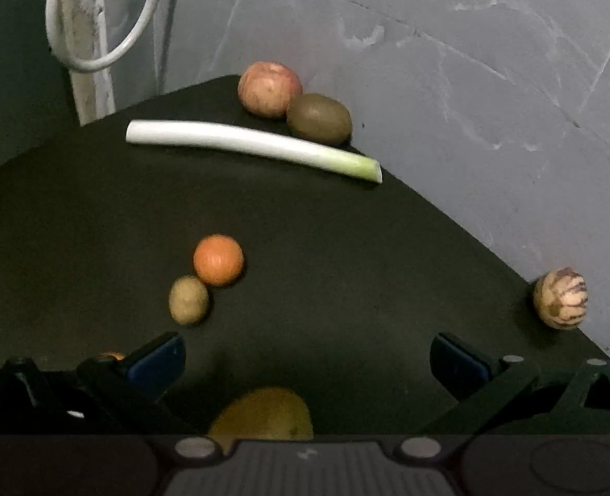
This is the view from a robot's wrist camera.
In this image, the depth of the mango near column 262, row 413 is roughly 16.6 cm.
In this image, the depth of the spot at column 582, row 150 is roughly 23.1 cm.
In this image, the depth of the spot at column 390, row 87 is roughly 33.2 cm.
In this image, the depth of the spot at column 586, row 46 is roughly 18.9 cm.
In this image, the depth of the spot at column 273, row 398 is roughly 17.9 cm.
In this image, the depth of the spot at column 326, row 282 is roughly 28.1 cm.
